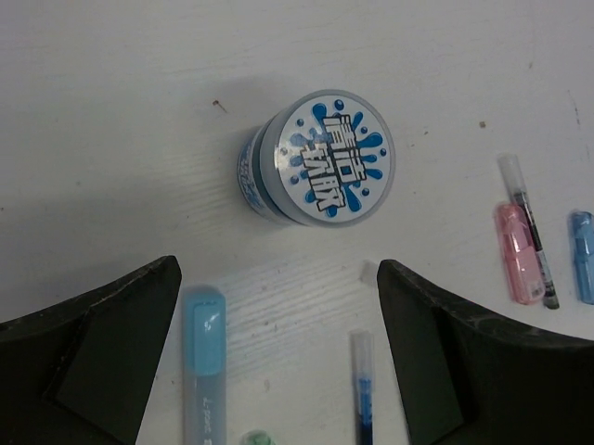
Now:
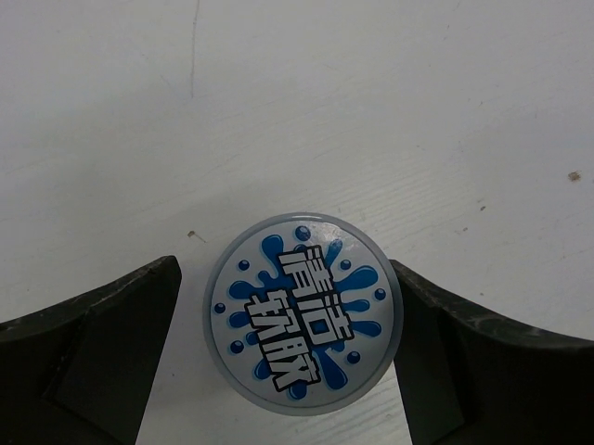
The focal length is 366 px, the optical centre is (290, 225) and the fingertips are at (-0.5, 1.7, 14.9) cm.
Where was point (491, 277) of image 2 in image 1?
[423, 182]
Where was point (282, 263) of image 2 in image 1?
[325, 124]
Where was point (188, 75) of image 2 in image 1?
out of view
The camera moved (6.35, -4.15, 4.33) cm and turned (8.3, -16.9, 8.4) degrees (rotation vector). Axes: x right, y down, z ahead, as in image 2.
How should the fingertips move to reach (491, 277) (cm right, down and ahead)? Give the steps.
Match in image 1: (423, 182)
Lens distortion: small
With the camera's turn undone = (423, 182) rotated by (-8.3, 16.9, -8.4) degrees = (556, 202)
Parallax in y = 202 - 277 = -75 px
Pixels from centre = 202 - 225 = -23 px
Depth = (focal length * move down - pixels from centre * move ahead) / parallax = (366 * (-4.15) - (-23) * 4.33) / (-75) = (-1518.9 - (-99.59)) / (-75) = -1419.31 / (-75) = 18.9 cm
Right of the camera = (x - centre x) * depth / focal length = (491 - 290) * 18.9 / 366 = 10.4 cm
Down from the camera = (y - centre y) * depth / focal length = (277 - 225) * 18.9 / 366 = 2.7 cm
From the fingertips = (right, down, depth) - fingertips = (10.4, 2.7, 18.9) - (-0.5, 1.7, 14.9) = (10.9, 1.0, 4.0) cm
Is that point where the fingertips would close? no
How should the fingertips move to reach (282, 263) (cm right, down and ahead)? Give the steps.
Match in image 1: (325, 124)
Lens distortion: small
With the camera's turn undone = (325, 124) rotated by (-8.3, 16.9, -8.4) degrees = (425, 162)
Parallax in x = 425 - 282 = 143 px
Pixels from centre = 425 - 290 = 135 px
Depth = (focal length * move right - pixels from centre * move ahead) / parallax = (366 * 6.35 - 135 * 4.33) / 143 = (2324.1 - 584.55) / 143 = 1739.55 / 143 = 12.2 cm
Right of the camera = (x - centre x) * depth / focal length = (282 - 290) * 12.2 / 366 = -0.3 cm
Down from the camera = (y - centre y) * depth / focal length = (263 - 225) * 12.2 / 366 = 1.3 cm
From the fingertips = (right, down, depth) - fingertips = (-0.3, 1.3, 12.2) - (-0.5, 1.7, 14.9) = (0.2, -0.4, -2.7) cm
Is that point where the fingertips would close? no
